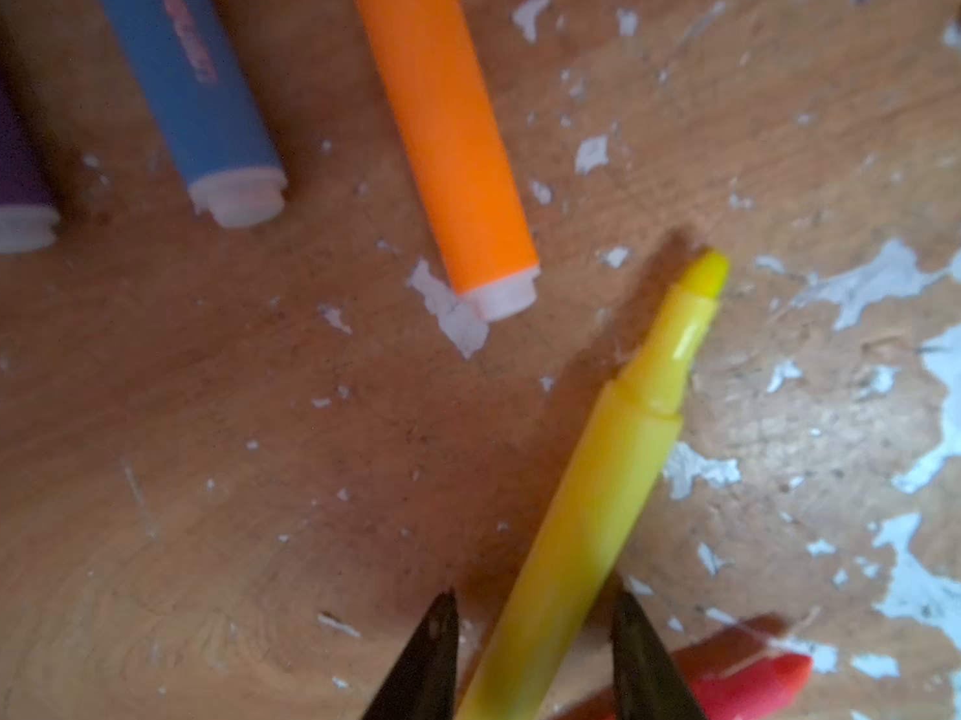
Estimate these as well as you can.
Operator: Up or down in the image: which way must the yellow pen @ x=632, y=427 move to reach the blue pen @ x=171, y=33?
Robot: Up.
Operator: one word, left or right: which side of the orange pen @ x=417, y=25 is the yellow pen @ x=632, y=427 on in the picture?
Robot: Right.
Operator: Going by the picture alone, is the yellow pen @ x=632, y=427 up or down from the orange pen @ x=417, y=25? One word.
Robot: Down.
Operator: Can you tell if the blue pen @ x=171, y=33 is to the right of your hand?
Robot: No.
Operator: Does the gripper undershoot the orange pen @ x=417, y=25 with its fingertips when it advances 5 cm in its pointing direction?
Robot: No.
